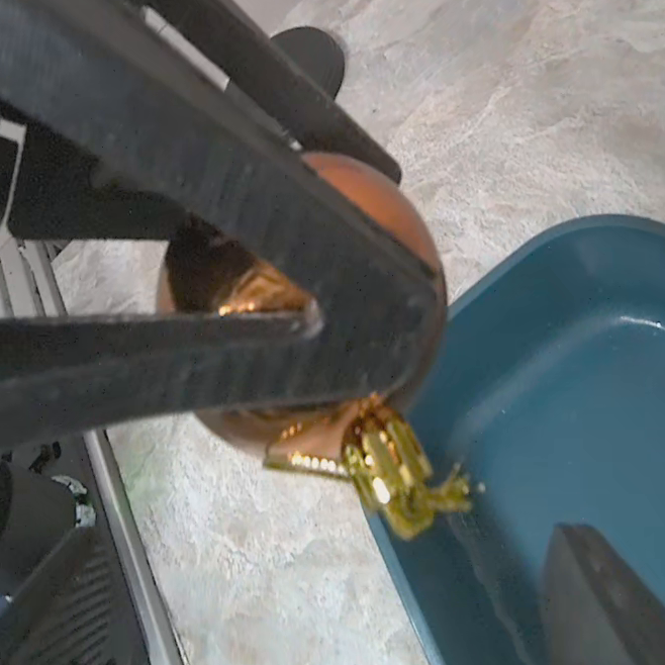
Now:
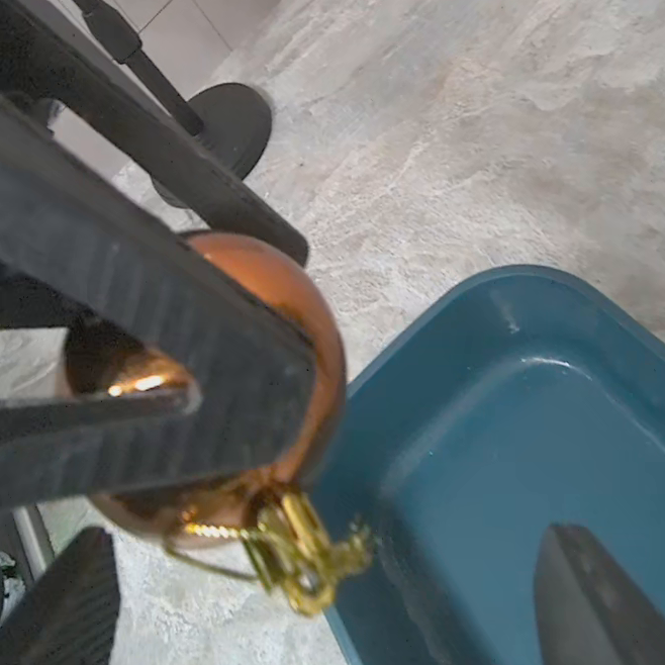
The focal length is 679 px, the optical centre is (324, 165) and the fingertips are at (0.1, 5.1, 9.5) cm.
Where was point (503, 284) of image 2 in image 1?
[591, 235]
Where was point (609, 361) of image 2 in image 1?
out of view
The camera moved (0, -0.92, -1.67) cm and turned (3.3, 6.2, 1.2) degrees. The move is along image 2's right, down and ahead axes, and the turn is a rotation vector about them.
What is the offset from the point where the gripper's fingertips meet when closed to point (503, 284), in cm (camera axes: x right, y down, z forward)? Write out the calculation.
Same point in image 1: (591, 235)
Lens distortion: small, but non-square pixels can throw off triangulation
Estimated depth ≈ 32.0 cm
Right of the camera ≈ 8.4 cm
Down from the camera ≈ 5.2 cm
Offset = (right, down, depth) − fingertips = (8.4, 5.2, 32.0) − (0.1, 5.1, 9.5) = (8.3, 0.1, 22.5) cm
Between the fingers? no
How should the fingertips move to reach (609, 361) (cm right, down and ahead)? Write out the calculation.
Same point in image 1: out of view, so can't triangulate
Estimated depth ≈ 32.3 cm
Right of the camera ≈ 13.6 cm
Down from the camera ≈ 8.7 cm
Offset = (right, down, depth) − fingertips = (13.6, 8.7, 32.3) − (0.1, 5.1, 9.5) = (13.5, 3.6, 22.8) cm
Between the fingers? no
